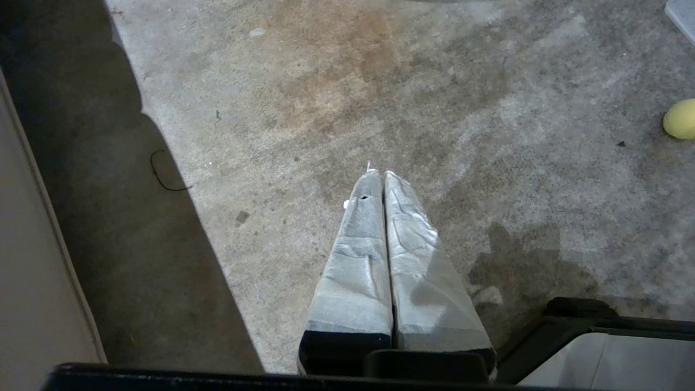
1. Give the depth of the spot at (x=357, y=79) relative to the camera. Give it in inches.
25.3 in
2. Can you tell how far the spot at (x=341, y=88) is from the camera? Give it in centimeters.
64.1 cm
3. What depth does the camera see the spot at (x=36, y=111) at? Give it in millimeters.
650 mm
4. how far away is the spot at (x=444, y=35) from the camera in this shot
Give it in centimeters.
64.7 cm
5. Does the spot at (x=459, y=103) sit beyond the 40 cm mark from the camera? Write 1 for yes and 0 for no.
1
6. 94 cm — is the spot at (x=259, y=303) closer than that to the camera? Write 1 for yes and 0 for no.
1
